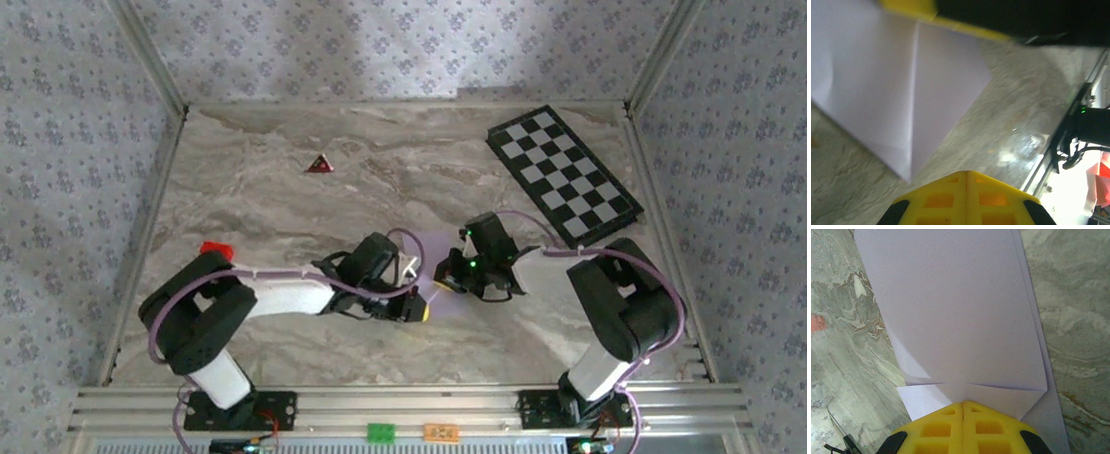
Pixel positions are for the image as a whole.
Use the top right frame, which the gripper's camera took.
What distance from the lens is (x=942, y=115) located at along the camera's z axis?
11.9cm

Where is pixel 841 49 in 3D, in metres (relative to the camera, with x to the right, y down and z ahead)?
(-0.051, -0.026, 0.076)

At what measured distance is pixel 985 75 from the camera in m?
0.145

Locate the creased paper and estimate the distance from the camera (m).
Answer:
(895, 84), 0.094 m

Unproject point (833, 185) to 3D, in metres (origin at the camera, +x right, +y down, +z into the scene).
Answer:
(-0.057, 0.032, 0.080)

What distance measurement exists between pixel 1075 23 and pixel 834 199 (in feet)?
0.394

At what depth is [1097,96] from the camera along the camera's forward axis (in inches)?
18.33

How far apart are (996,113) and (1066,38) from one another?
0.097 metres

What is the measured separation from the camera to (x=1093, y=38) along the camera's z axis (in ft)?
0.183

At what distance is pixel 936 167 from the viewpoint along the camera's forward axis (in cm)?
12.0

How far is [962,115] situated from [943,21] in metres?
0.076

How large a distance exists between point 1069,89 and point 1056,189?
0.172 meters

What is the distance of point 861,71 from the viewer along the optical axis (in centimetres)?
8.2

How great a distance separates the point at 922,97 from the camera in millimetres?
107

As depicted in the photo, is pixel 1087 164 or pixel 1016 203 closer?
pixel 1016 203

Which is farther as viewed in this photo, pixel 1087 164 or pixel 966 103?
pixel 1087 164

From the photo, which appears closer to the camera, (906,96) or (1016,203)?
(1016,203)

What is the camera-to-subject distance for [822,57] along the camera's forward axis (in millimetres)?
72
